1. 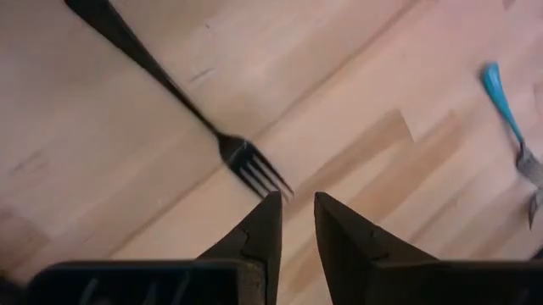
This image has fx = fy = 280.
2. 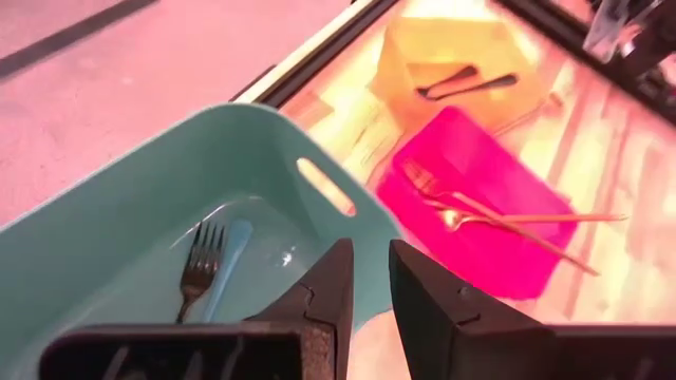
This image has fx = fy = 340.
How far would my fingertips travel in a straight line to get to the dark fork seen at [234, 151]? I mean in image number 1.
About 9.1 centimetres.
